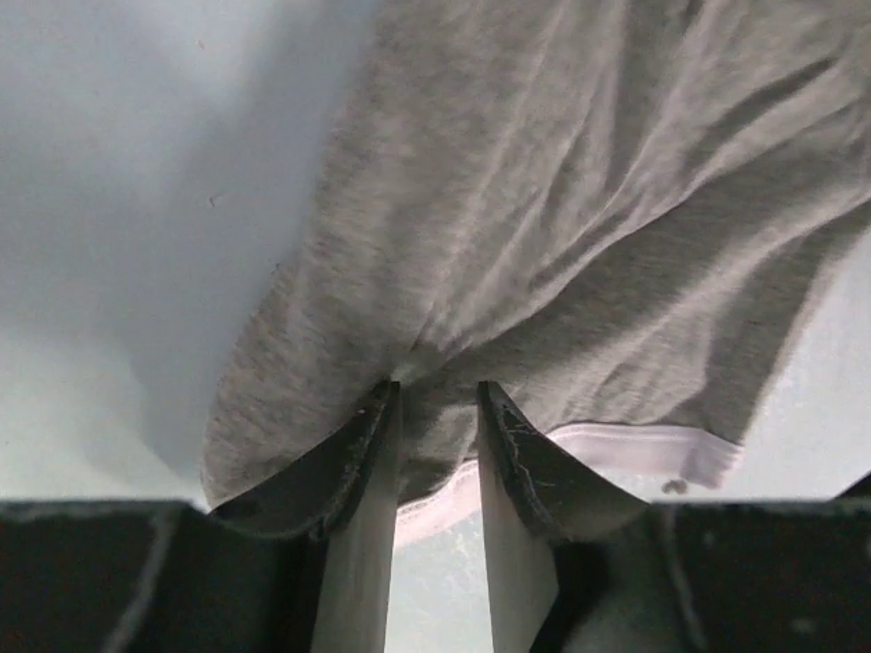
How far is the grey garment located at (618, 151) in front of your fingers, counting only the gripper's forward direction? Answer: about 4.0 centimetres
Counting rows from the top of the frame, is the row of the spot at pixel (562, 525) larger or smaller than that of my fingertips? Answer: larger
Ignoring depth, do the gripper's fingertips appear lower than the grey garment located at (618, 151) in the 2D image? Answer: yes
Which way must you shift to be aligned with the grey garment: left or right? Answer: right
